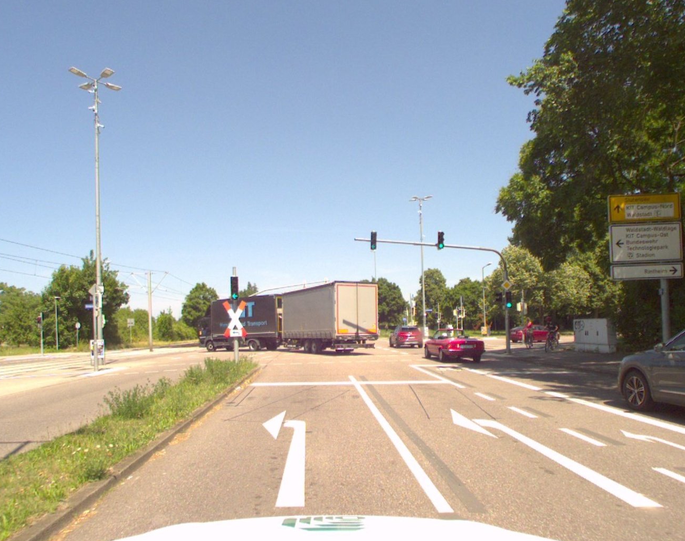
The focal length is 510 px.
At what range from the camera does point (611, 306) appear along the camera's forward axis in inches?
845

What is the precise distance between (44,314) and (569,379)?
50.8 metres

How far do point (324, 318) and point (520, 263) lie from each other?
4301cm

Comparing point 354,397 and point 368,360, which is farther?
point 368,360

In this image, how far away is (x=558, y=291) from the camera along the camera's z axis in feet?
200

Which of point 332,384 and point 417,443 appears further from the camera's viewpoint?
point 332,384

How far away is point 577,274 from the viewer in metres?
62.9

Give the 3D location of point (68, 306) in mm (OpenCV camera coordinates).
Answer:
(-27922, 3669, 50326)

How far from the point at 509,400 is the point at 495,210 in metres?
12.9

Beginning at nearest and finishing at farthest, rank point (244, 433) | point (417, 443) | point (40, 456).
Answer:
point (40, 456) < point (417, 443) < point (244, 433)

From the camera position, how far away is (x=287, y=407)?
30.7ft

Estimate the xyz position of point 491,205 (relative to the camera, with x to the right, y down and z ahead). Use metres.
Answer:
(6.11, -2.57, 22.03)

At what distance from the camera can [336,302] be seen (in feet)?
84.1

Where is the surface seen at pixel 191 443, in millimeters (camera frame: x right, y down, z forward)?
(-1998, 2238, 6420)

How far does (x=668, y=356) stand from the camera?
8304 mm

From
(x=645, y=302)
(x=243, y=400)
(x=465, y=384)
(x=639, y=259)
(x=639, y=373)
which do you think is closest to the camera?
(x=639, y=373)

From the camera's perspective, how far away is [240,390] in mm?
11845

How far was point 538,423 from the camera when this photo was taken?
7759mm

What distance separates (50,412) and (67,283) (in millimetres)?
47137

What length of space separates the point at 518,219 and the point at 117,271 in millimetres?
48477

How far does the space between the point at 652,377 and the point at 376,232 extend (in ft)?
53.7

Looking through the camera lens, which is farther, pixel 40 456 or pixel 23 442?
pixel 23 442

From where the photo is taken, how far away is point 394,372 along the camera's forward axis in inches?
636
